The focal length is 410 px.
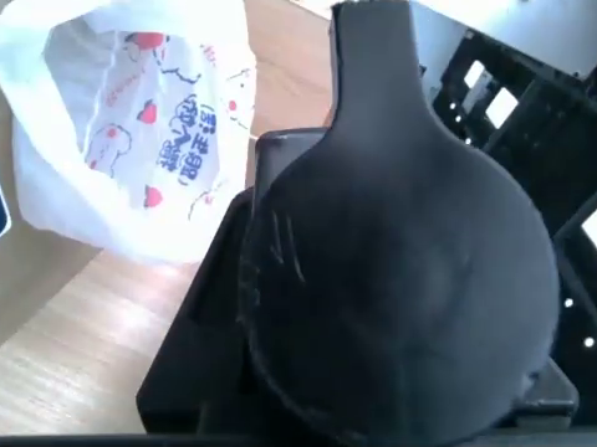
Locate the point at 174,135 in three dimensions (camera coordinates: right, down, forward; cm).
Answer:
(-15.6, -11.1, 51.1)

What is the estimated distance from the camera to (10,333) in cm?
51.6

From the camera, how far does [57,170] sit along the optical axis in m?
0.335

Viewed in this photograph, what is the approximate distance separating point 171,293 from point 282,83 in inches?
18.16

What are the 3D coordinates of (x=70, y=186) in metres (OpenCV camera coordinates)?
(-0.211, -0.034, 0.371)

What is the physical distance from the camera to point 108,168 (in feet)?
1.703

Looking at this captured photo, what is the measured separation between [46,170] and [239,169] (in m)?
0.200

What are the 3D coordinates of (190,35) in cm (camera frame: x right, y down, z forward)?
(-11.4, -20.0, 42.8)

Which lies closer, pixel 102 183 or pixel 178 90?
pixel 102 183

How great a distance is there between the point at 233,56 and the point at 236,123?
0.070 meters

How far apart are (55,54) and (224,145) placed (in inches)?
7.26

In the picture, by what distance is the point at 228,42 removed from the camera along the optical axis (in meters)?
0.418

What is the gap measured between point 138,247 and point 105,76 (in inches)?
7.80

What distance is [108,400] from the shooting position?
20.04 inches

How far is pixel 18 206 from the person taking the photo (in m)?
0.413

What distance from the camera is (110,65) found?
0.451 meters

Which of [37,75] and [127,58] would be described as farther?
[127,58]

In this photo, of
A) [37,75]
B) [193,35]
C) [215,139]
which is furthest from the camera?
[215,139]

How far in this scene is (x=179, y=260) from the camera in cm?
47.1

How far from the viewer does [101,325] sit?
0.579 meters

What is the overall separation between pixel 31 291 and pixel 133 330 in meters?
0.146

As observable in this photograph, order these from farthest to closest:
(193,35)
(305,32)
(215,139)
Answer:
(305,32), (215,139), (193,35)

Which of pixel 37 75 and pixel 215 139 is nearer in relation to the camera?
pixel 37 75
